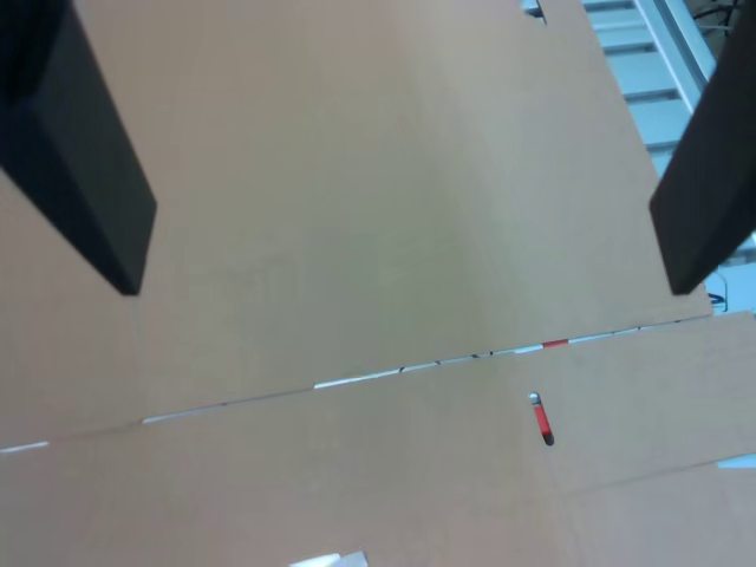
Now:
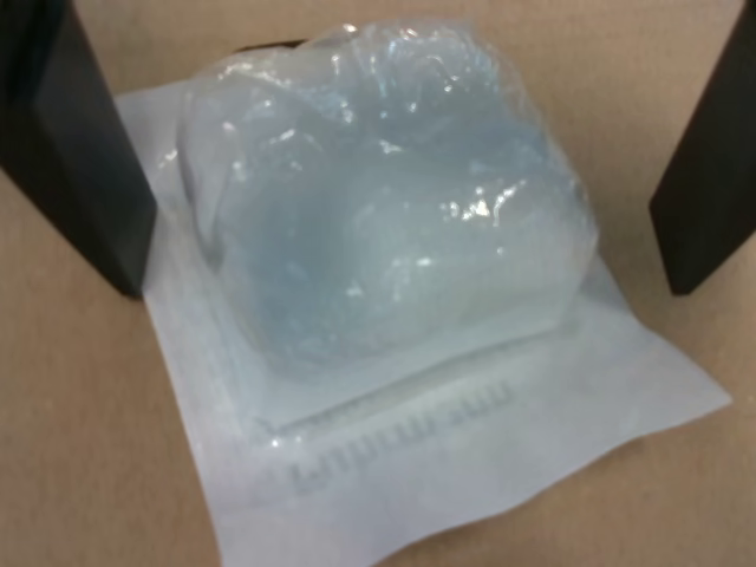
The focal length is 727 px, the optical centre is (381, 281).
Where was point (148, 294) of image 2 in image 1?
out of view
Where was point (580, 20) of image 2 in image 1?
[440, 533]
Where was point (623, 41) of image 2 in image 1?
[459, 545]
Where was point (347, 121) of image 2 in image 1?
out of view
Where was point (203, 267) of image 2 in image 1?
out of view
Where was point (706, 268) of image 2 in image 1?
out of view
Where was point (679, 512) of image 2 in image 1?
out of view
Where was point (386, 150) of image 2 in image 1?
out of view
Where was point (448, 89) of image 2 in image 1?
out of view
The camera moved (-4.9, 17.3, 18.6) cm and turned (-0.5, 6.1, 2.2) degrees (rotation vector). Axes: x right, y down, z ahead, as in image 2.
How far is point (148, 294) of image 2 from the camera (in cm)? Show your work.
Same point in image 1: out of view, so can't triangulate
Depth ≈ 11.2 cm
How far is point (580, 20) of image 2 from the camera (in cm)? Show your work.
Same point in image 1: (440, 533)
Lens distortion: small
With the camera's turn undone = (440, 533) rotated by (0.5, -6.1, -2.2) degrees = (372, 524)
Disparity in y = 524 − 20 = 504 px
Pixels from centre = 524 − 281 = 243 px
Depth = (focal length × move down − pixels from centre × move ahead) / disparity = (727 × 17.3 − 243 × 18.6) / 504 = (12577.1 − 4519.8) / 504 = 8057.3 / 504 = 16.0 cm
